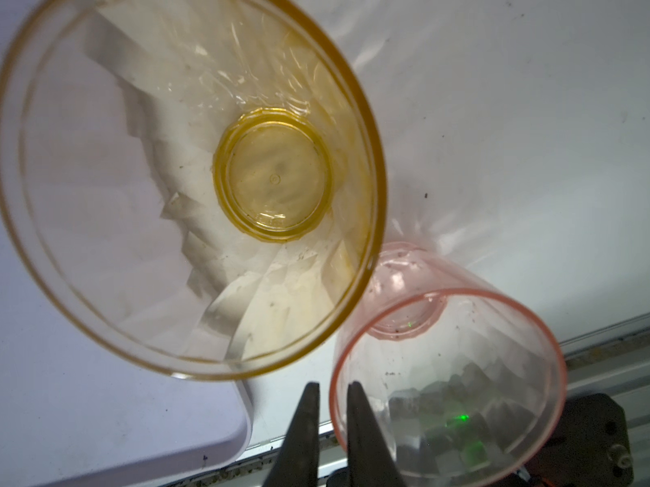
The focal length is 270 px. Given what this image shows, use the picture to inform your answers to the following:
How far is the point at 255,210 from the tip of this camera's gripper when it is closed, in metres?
0.094

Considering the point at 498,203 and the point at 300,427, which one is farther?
the point at 498,203

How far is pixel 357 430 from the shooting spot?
7.2 centimetres

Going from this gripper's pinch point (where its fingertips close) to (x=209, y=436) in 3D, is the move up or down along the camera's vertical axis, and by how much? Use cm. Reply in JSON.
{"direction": "down", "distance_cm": 7.3}

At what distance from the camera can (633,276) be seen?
0.151m

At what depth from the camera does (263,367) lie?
7.1 cm

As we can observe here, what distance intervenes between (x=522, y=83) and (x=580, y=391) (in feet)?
0.595

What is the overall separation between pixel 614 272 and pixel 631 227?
25mm

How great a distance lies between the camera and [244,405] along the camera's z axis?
0.174 m

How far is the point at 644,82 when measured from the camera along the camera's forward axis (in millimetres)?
125

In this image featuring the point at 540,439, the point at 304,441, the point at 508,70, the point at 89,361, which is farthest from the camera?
the point at 89,361

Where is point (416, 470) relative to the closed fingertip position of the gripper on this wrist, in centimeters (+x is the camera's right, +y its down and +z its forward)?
(5.6, 8.7, 8.0)

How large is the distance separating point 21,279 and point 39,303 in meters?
0.016

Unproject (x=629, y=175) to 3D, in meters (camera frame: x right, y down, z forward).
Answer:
(0.158, -0.033, 0.136)

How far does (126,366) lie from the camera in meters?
0.177

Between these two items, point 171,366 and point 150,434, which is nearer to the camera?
point 171,366

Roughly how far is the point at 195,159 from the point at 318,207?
67mm

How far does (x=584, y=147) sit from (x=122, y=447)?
1.080ft

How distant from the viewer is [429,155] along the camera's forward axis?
13.8cm

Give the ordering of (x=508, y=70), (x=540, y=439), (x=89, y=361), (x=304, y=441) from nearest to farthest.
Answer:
(x=304, y=441) → (x=508, y=70) → (x=540, y=439) → (x=89, y=361)

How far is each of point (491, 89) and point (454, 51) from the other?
25 mm

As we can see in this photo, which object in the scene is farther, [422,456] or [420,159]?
[422,456]

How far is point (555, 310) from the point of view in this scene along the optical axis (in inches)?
6.25

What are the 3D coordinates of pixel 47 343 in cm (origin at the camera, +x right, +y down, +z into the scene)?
(-17.0, 5.7, 17.4)

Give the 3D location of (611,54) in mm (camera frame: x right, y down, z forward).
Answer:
(135, -83, 123)

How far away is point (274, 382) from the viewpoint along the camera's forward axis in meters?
0.179

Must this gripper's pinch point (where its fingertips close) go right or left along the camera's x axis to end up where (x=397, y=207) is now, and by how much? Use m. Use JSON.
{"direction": "right", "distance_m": 0.037}
